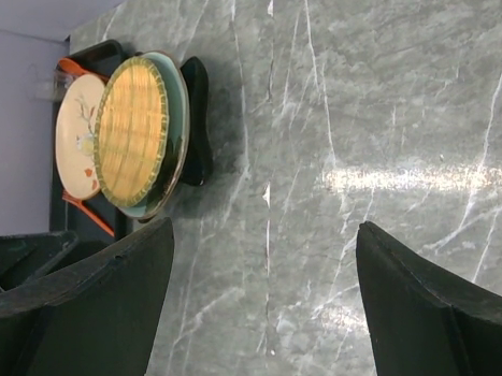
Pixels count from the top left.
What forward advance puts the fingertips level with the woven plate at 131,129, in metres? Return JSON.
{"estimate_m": 0.297}
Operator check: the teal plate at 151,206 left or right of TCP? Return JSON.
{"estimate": "left"}
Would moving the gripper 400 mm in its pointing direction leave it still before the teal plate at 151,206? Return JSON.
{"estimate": false}
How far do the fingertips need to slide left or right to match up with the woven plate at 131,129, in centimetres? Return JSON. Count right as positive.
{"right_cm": -17.6}
